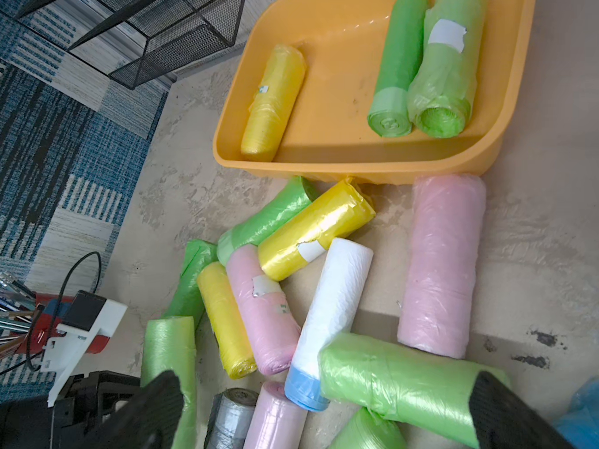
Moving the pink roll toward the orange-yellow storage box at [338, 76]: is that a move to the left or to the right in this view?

left

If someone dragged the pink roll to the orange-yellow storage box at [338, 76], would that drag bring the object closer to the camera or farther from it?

farther

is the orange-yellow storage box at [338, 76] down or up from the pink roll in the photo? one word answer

up

